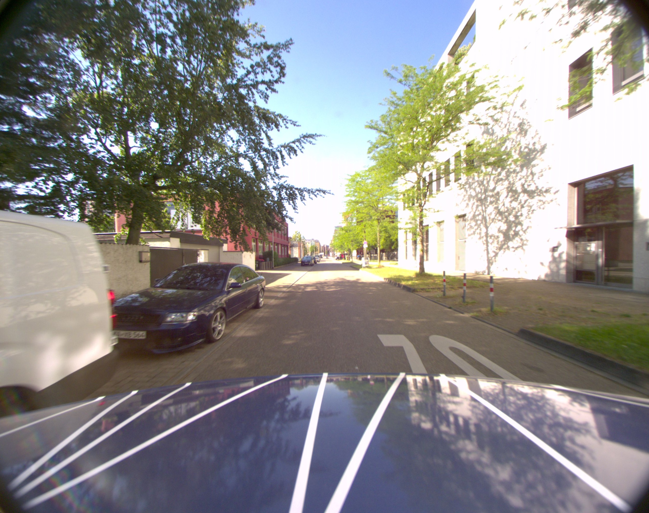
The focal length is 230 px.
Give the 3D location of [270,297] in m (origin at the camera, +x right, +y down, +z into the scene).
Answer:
(-2.31, 1.60, 9.43)

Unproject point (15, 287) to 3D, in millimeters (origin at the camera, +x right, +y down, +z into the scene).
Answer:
(-2147, 197, 1578)

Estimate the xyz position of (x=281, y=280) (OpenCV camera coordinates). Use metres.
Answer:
(-3.09, 1.46, 15.72)

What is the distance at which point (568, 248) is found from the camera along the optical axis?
9708 mm

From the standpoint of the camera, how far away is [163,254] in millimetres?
9054

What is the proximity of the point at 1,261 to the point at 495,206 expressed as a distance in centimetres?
1774

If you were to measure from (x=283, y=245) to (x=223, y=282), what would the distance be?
3975 cm

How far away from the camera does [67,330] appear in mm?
1843

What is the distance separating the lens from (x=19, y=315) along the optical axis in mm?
1570

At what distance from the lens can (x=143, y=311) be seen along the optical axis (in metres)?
3.65

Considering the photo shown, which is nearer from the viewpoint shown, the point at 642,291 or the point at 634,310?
the point at 634,310

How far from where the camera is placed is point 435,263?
21.4 m

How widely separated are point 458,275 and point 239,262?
1654 cm

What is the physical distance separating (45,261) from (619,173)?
1416 cm

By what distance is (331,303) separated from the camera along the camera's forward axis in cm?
850

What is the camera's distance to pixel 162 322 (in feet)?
11.3

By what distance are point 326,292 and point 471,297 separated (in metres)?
6.06

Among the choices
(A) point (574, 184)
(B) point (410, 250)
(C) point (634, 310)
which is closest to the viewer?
(C) point (634, 310)

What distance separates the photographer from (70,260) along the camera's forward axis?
6.39 feet

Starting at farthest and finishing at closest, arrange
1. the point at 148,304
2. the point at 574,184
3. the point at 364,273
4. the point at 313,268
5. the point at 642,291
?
1. the point at 313,268
2. the point at 364,273
3. the point at 574,184
4. the point at 642,291
5. the point at 148,304

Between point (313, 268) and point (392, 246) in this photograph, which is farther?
point (392, 246)

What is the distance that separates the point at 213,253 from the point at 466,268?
1874 cm

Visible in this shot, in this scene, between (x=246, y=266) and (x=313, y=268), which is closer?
(x=246, y=266)
